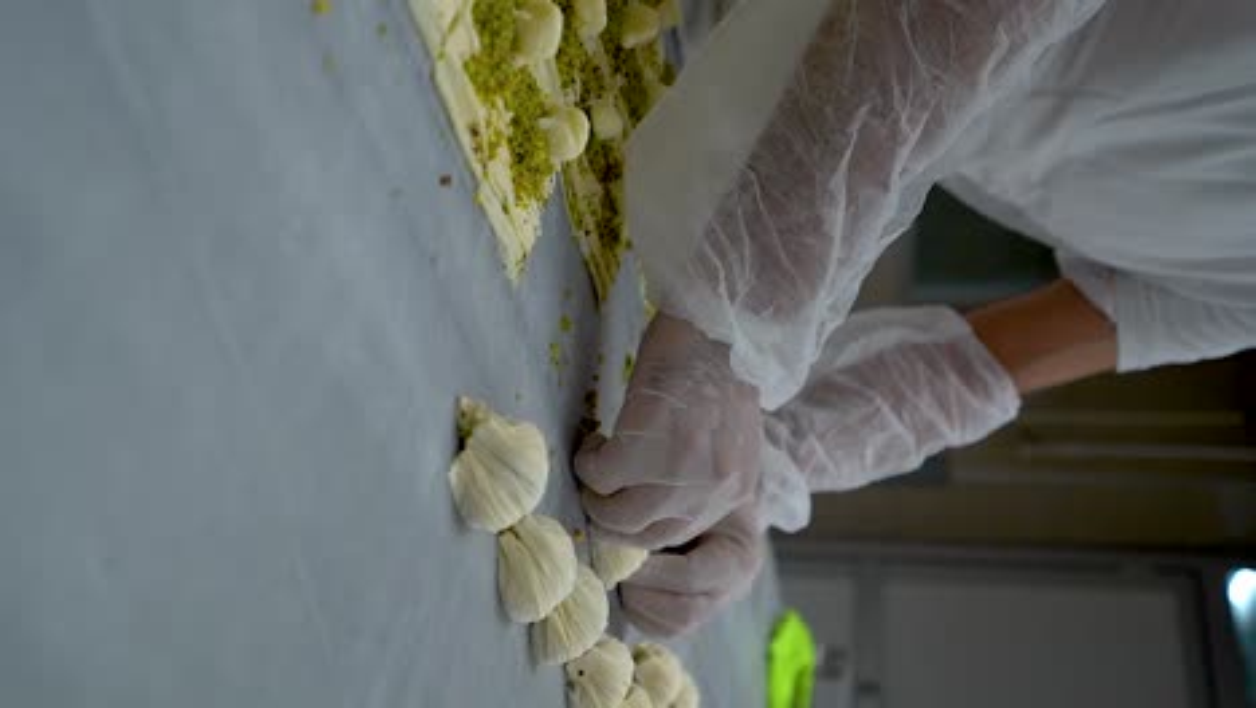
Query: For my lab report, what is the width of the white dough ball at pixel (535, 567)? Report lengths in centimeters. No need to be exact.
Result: 5
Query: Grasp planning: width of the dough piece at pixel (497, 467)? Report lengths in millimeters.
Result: 60
